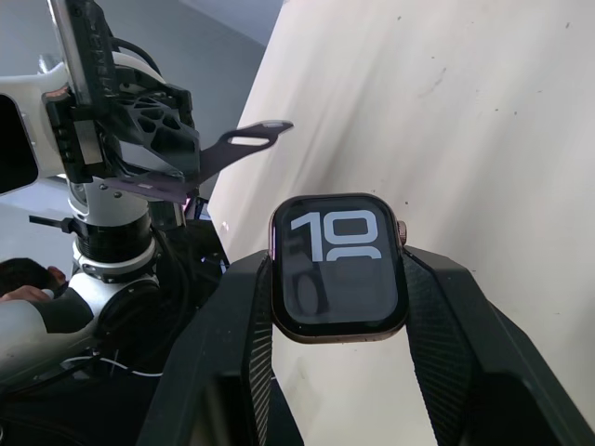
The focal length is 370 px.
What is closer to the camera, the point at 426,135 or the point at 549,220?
the point at 549,220

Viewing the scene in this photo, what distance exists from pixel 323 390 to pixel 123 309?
0.682 feet

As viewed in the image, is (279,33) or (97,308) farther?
(279,33)

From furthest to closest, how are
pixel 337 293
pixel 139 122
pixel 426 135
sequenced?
pixel 426 135, pixel 139 122, pixel 337 293

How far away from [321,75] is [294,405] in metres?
0.306

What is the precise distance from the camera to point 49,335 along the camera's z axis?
293 mm

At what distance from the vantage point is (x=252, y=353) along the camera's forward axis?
0.201 ft

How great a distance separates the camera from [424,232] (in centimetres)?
18.2

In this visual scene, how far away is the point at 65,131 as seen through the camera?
14.8cm

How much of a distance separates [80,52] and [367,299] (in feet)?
0.479

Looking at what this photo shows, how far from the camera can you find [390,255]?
0.095 m

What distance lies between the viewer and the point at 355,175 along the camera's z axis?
0.844 ft

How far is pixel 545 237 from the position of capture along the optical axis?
128mm

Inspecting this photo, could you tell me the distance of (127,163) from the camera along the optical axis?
12.7 centimetres

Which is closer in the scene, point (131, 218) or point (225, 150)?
point (225, 150)

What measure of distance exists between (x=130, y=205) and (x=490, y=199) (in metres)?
0.247

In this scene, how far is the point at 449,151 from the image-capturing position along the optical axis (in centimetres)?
18.4

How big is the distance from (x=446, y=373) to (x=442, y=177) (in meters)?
0.136

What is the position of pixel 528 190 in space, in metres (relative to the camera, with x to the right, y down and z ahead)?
(0.090, -0.013, 0.140)

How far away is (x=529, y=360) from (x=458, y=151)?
14.0cm

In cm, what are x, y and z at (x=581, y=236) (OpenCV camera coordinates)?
(9.4, 0.4, 11.8)

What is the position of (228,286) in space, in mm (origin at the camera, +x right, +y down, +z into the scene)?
(-15, 14, 77)

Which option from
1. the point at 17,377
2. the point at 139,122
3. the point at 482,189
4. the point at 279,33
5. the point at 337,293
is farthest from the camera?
the point at 279,33
